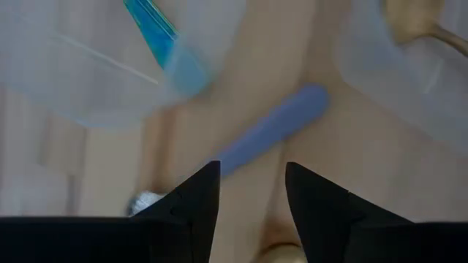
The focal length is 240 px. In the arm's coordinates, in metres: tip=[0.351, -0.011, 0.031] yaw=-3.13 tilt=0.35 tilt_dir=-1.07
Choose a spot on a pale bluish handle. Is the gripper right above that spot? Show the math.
Pale bluish handle: at (270, 135)
Where the gripper would land: (262, 162)
Gap right in the picture ≈ 0.005 m
Gap up in the picture ≈ 0.017 m
Picture right, in the arm's axes = (cos(yaw), sin(yaw)) = (cos(-3.13), sin(-3.13)) = (-1.000, -0.012)
Picture up, in the arm's axes = (-sin(yaw), cos(yaw)) = (0.012, -1.000)
Move = gap right * picture right + gap up * picture up = 0.005 * (-1.000, -0.012) + 0.017 * (0.012, -1.000) = (-0.005, -0.017) m
Target = tip + move = (0.351, -0.011) + (-0.005, -0.017) = (0.346, -0.028) m
Distance to move = sqrt((-0.005)^2 + (-0.017)^2) = 0.018 m
Lined up (within 0.02 m)? 0.018 < 0.02, so yes
